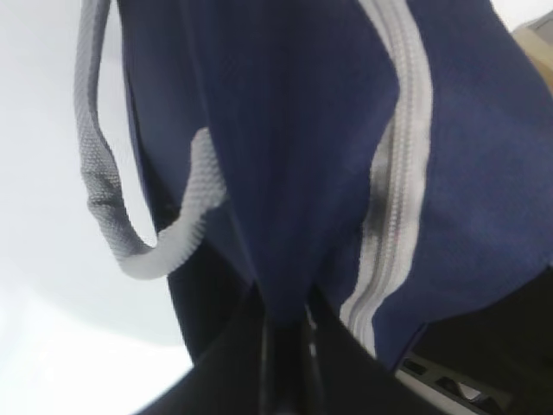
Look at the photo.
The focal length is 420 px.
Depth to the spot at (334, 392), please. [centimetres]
~6.6 centimetres
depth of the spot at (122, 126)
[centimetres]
~35.9 centimetres
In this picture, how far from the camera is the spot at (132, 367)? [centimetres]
~34.2 centimetres
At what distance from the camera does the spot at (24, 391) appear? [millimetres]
~330 millimetres
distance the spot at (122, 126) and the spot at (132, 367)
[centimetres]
~19.6 centimetres
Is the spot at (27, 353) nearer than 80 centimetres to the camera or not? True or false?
true
